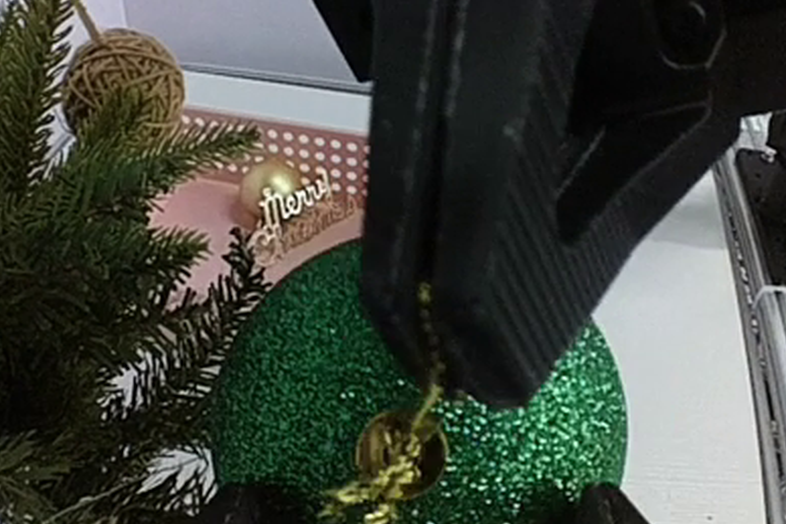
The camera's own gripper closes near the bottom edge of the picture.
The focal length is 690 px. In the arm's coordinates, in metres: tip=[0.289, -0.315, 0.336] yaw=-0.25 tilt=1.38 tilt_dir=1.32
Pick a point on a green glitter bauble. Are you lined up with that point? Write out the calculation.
Green glitter bauble: at (525, 478)
Going straight down, the gripper lands at: (423, 518)
Error right in the picture ≈ 0.014 m
Error up in the picture ≈ 0.002 m
Picture right, in the arm's axes = (cos(yaw), sin(yaw)) = (cos(-0.25), sin(-0.25)) = (0.969, -0.247)
Picture up, in the arm's axes = (-sin(yaw), cos(yaw)) = (0.247, 0.969)
Move = error right × picture right + error up × picture up = 0.014 × (0.969, -0.247) + 0.002 × (0.247, 0.969) = (0.014, -0.002) m
New position = tip + move = (0.289, -0.315) + (0.014, -0.002) = (0.303, -0.317) m
Distance to move = √(0.014² + (-0.002)²) = 0.014 m
Lined up (within 0.02 m)? 0.014 < 0.02, so yes
